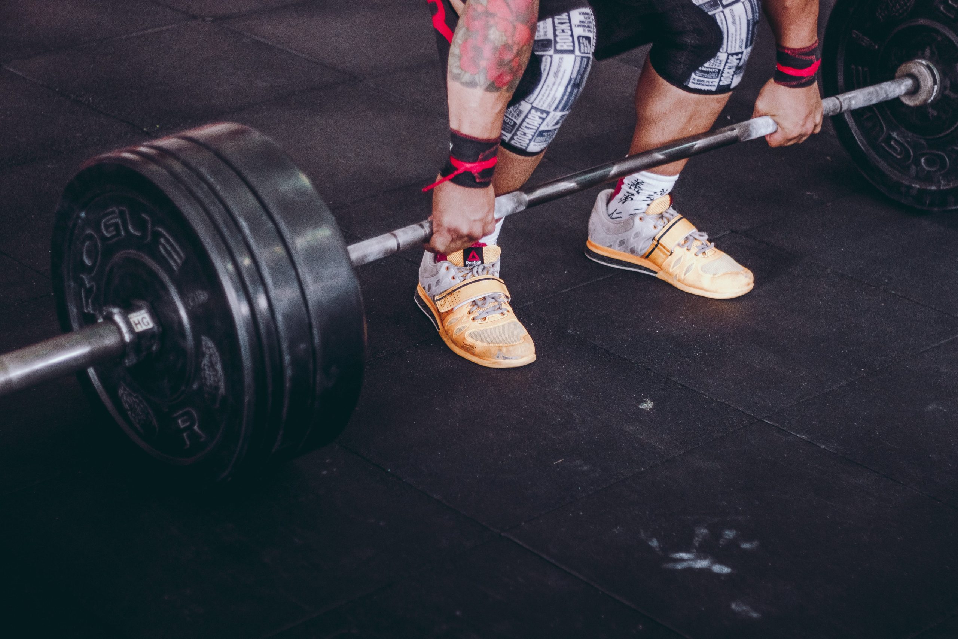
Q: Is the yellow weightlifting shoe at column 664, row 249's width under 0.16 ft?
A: no
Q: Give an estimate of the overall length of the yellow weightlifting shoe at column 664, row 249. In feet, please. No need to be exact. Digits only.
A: 1
